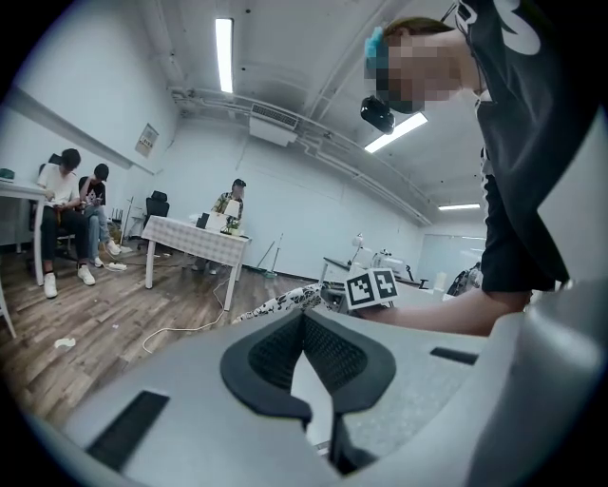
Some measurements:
Prompt: Which sits in front relative to the camera, point (217, 146) or point (372, 249)?
Response: Point (217, 146)

Prompt: I'd like the distance from the camera to point (356, 191).
Response: 369 cm

Prompt: How far apart, point to point, are point (372, 249) and point (173, 233)?
Response: 436 cm

Prompt: Find the real distance, not the image one, between point (383, 138) and point (356, 191).
Response: 189 cm

